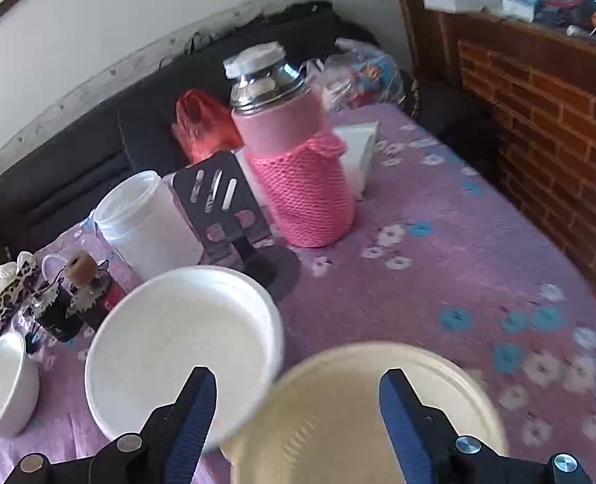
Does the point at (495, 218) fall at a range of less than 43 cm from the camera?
Yes
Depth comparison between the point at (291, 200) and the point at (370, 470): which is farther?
The point at (291, 200)
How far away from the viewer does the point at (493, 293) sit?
23.2 cm
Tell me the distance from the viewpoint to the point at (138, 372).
24.1 cm
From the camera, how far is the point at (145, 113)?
121.3 cm
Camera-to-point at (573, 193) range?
66.5 cm
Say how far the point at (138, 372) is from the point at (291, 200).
18.9 cm
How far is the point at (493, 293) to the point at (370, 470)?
15.4 cm
